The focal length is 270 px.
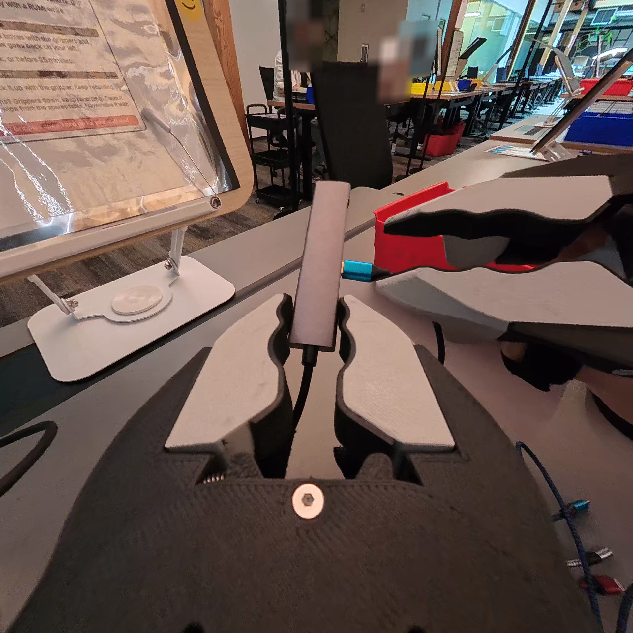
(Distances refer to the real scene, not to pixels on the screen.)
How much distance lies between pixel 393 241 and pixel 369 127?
33.32 inches

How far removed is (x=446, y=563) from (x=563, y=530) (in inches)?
9.75

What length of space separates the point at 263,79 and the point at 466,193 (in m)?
3.48

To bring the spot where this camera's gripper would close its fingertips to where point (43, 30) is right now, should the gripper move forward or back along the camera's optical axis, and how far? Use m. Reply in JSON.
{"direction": "forward", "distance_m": 0.051}

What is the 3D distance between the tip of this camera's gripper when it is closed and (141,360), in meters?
0.26

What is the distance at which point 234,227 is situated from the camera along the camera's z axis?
218.6cm

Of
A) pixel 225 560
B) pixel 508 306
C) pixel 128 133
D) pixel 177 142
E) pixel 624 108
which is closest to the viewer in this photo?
pixel 225 560

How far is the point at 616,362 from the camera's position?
87 millimetres

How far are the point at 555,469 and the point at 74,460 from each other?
1.326ft

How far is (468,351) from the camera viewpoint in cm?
31.8

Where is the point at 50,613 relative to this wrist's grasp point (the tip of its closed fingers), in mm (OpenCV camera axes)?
(-40, 55, -103)

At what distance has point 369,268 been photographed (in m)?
0.14

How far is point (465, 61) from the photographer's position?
343.6 centimetres

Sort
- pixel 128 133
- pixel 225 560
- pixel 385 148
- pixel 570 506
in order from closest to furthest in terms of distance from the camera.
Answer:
pixel 225 560
pixel 570 506
pixel 128 133
pixel 385 148

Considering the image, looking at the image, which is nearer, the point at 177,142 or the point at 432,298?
the point at 432,298

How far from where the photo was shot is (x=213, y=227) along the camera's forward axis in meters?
2.19

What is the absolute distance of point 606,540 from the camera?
189 mm

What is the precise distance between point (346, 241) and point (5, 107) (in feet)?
1.43

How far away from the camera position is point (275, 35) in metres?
4.12

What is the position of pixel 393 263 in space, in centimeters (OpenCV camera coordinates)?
(11.3, -7.7, 38.9)

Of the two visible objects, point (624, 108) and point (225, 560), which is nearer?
point (225, 560)

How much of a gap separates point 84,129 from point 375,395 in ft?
1.01

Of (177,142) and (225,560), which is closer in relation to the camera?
(225,560)

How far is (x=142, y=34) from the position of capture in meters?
0.23

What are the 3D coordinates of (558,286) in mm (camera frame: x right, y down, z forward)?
(91, -11, 99)

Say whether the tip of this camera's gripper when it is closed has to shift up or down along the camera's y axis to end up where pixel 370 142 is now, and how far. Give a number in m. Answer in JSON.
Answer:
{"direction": "up", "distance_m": 0.634}

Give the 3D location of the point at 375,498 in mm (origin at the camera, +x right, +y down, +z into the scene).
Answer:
(11, 34, 50)
